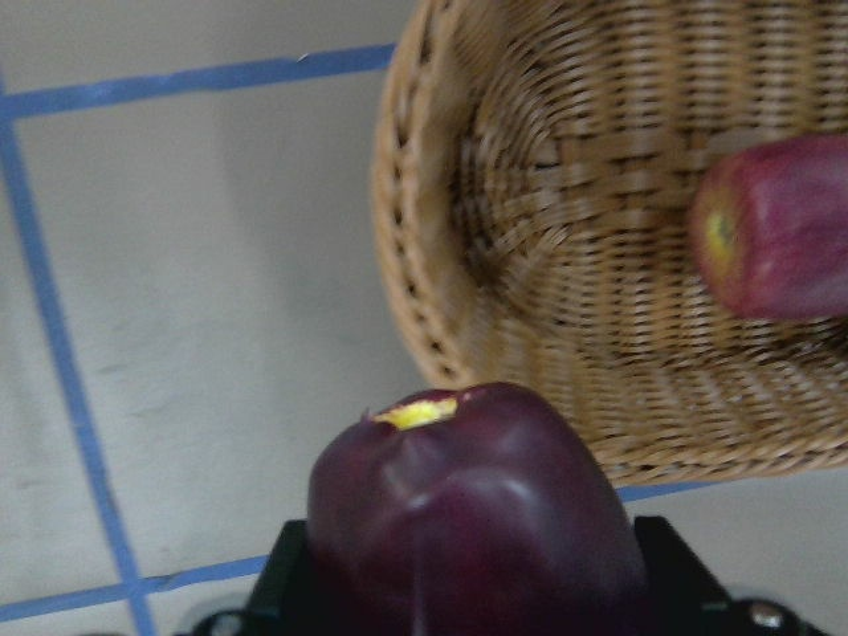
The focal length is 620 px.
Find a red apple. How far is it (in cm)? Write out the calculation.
Position in the image: (467, 517)
Opposite edges: (308, 509), (622, 509)
Apparent size = 622 - 308 = 314 px
Physical size: about 7.6 cm
Depth = focal length * physical size / apparent size = 620 * 7.6 / 314 = 15.0 cm
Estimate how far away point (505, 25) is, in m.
0.254
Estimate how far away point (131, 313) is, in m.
0.284
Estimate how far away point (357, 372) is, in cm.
30.4
